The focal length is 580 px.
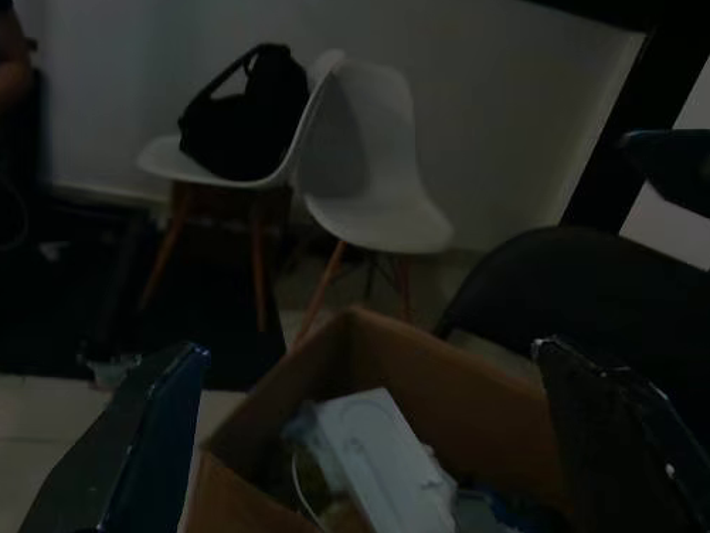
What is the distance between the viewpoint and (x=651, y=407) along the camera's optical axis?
0.263 feet

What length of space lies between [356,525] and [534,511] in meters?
0.190

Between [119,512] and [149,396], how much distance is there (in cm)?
2.0

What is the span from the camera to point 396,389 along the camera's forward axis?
2.272 feet

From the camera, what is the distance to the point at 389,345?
680 mm

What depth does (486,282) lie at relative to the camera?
0.739 m

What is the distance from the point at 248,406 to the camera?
0.539m

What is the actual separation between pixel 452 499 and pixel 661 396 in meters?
0.553

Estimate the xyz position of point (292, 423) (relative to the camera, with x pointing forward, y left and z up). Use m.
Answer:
(0.633, 0.069, -0.173)

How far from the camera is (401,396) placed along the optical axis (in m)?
0.691

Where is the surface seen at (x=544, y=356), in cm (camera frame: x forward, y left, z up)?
(10.8, -3.5, -1.7)

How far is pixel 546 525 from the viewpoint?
585 mm

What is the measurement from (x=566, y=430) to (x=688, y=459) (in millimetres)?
27

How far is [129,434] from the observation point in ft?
0.247

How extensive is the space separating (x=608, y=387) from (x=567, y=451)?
1.8cm

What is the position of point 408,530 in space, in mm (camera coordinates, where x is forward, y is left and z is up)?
(542, -51, -250)

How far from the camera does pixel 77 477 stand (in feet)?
0.230
